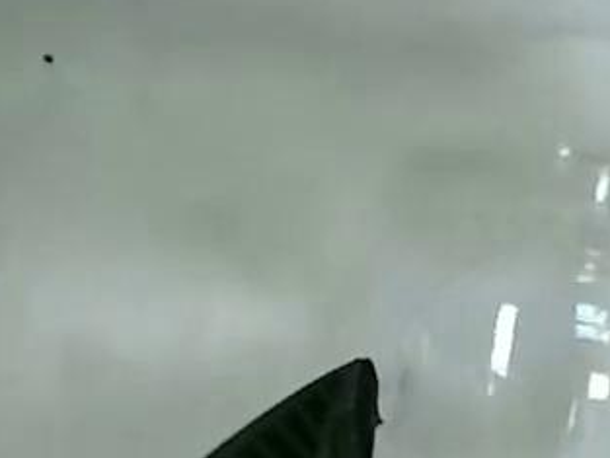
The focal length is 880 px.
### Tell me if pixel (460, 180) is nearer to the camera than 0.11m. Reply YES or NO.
NO

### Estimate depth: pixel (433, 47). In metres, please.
0.14m

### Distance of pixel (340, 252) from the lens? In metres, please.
0.15m

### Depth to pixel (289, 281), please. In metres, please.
0.15m

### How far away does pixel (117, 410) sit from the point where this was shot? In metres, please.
0.16m

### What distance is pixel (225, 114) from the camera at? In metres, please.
0.14m

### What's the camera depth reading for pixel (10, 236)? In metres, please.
0.15m

